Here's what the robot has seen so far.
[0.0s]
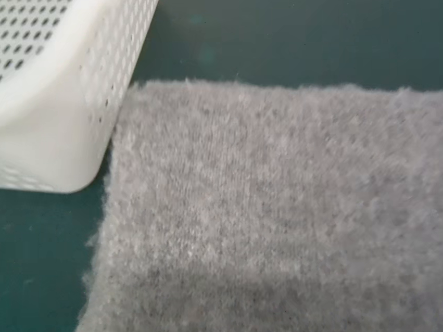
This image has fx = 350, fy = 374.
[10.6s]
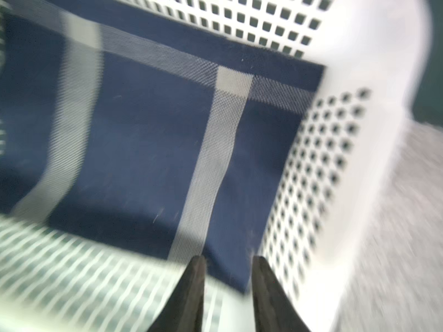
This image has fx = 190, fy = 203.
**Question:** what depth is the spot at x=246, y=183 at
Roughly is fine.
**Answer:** 178 mm

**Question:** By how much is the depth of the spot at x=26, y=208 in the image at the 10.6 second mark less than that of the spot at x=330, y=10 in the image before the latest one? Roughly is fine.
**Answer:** 112 mm

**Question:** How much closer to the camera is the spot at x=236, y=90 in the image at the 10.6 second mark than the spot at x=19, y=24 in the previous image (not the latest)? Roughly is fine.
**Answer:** 123 mm

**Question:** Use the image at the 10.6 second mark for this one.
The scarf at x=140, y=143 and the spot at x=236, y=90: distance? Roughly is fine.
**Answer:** 108 mm

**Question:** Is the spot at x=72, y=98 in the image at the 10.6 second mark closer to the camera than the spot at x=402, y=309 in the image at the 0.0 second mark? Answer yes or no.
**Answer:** no

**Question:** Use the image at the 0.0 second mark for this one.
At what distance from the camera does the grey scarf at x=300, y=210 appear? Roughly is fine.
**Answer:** 164 mm

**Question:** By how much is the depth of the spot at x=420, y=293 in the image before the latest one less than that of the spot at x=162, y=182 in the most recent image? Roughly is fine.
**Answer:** 42 mm

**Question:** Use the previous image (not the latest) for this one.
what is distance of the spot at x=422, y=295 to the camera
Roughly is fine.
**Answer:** 145 mm

